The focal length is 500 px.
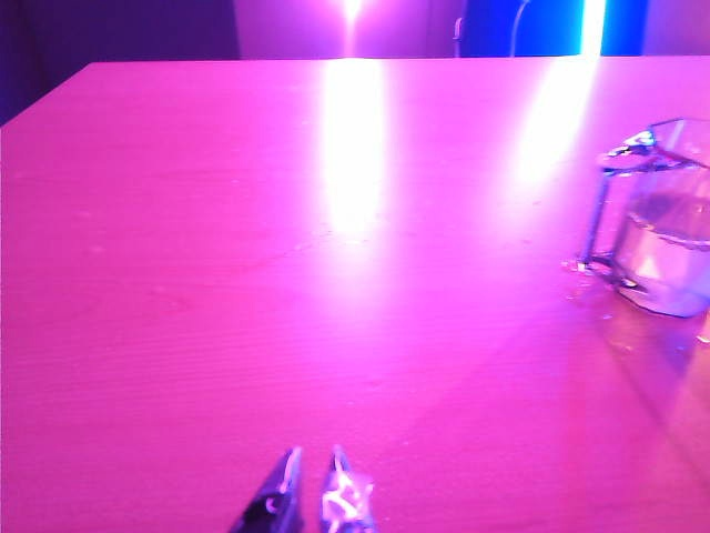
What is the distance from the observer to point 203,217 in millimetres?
425

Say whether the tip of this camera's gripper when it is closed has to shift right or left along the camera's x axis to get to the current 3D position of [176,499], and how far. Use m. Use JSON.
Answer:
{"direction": "left", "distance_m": 0.074}

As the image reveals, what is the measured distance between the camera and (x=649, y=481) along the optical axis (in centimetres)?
23.1

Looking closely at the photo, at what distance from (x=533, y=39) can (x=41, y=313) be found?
126.9 cm

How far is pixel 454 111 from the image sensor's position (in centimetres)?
64.2

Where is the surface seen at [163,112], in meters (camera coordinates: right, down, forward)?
(-0.253, -0.195, 0.637)

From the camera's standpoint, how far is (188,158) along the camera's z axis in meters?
0.523

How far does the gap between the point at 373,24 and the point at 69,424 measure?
1392mm

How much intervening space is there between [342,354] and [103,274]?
7.43 inches

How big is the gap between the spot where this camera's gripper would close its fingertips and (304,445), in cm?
15.9

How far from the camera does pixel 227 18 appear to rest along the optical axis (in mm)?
1554

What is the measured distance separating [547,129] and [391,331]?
0.397 meters

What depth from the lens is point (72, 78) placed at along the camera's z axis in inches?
29.93

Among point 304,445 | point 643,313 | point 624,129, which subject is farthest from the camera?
point 624,129

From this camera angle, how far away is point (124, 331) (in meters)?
0.311

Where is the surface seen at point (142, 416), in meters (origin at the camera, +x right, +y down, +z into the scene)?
(-0.114, 0.076, 0.260)

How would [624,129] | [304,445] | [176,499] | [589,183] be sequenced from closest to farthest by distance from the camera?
1. [176,499]
2. [304,445]
3. [589,183]
4. [624,129]

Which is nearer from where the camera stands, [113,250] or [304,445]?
[304,445]

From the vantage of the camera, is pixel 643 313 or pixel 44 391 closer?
pixel 44 391

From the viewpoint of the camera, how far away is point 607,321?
318 millimetres

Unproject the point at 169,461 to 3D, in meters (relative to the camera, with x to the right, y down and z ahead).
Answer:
(-0.092, 0.091, 0.239)

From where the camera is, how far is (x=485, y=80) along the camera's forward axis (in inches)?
29.76

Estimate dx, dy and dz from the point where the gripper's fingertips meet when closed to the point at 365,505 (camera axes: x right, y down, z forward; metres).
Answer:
(0.010, 0.067, 0.127)

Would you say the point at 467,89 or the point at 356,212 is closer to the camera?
the point at 356,212

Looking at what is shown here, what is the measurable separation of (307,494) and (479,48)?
1332 mm

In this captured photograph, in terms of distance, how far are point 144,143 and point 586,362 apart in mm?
491

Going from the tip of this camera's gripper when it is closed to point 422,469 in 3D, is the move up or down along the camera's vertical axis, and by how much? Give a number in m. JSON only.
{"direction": "down", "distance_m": 0.056}
